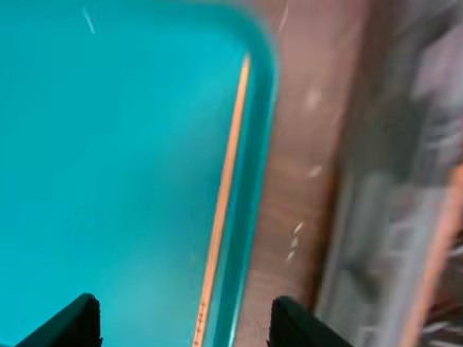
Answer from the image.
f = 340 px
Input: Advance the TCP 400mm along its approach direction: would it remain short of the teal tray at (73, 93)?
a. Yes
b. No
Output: b.
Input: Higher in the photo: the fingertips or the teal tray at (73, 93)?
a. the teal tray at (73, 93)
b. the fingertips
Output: a.
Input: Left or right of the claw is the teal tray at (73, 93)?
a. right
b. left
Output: b.
